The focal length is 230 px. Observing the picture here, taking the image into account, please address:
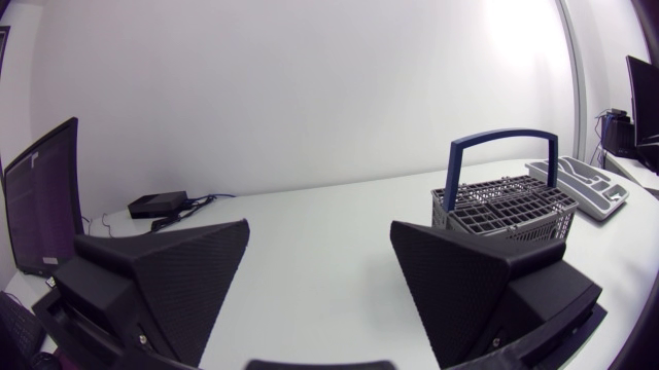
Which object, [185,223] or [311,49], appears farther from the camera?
[311,49]

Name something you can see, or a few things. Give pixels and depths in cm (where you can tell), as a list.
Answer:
- drawer organizer [582,185]
- small black box [158,204]: 65.3 cm
- cutlery basket [505,207]: 23.2 cm

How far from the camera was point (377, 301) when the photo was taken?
0.281 m

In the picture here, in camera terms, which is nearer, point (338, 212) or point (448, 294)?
point (448, 294)

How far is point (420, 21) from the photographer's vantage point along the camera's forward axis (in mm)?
652

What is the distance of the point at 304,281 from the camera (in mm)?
348

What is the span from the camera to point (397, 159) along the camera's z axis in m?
0.781

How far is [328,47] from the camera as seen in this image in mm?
683

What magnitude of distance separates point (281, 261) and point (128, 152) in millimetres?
866

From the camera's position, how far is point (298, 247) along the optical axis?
0.451 meters

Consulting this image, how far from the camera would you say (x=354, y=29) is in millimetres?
666

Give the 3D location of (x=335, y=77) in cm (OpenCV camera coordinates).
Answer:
(4.9, -29.0, 70.9)

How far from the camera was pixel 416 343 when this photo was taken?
19.6 centimetres

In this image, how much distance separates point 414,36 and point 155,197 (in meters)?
1.093

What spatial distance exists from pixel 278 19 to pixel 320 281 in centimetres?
75.6

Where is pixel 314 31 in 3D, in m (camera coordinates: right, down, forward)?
(-0.017, -0.445, 0.667)

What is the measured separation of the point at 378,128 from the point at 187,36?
0.767m

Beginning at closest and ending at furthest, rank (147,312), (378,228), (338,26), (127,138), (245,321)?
(147,312) → (245,321) → (378,228) → (338,26) → (127,138)
